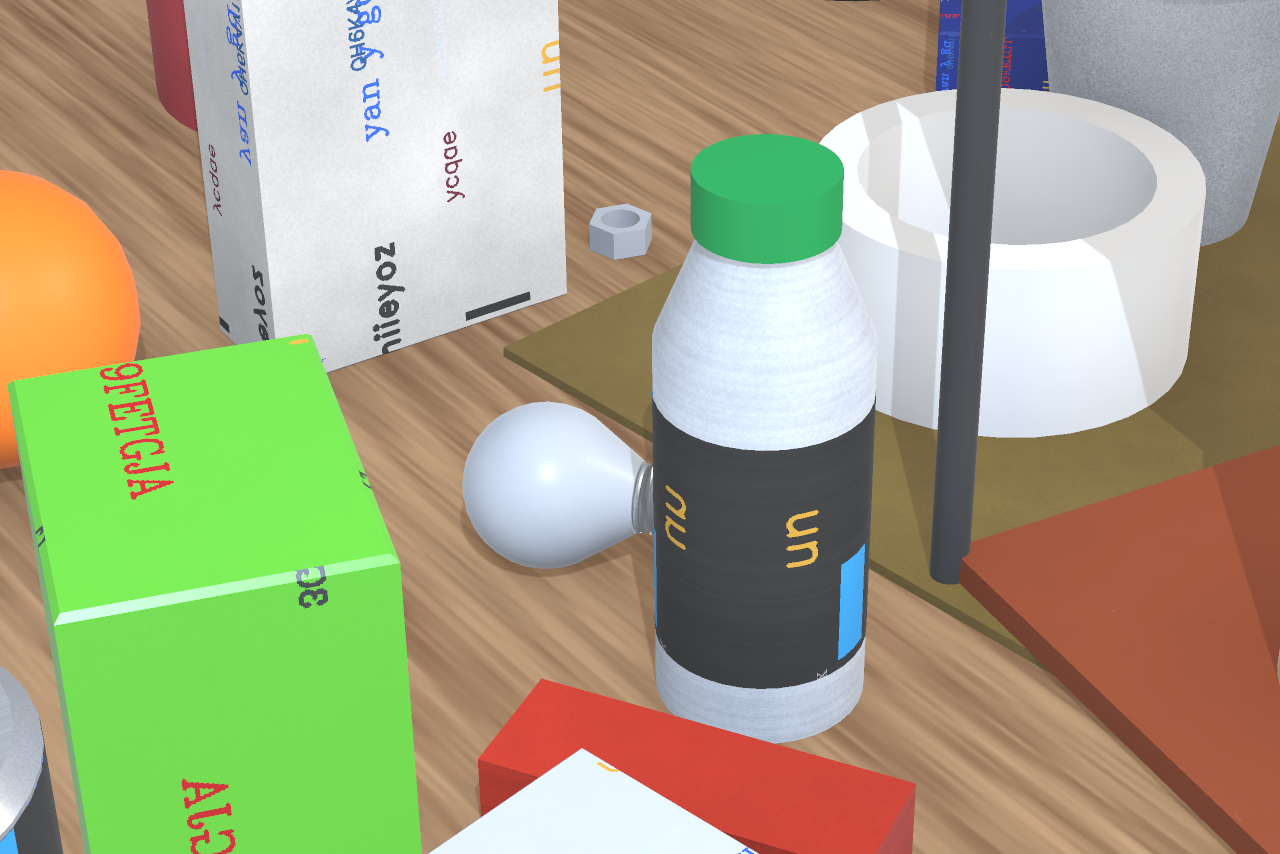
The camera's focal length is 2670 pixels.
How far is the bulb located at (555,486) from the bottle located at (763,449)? 8.4 centimetres.
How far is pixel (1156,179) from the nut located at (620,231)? 15.3 centimetres.
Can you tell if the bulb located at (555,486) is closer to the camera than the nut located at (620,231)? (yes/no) Yes.
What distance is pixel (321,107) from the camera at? 66.1 centimetres.
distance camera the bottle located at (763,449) 53.1 centimetres.
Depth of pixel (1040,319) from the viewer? 64.7 centimetres.
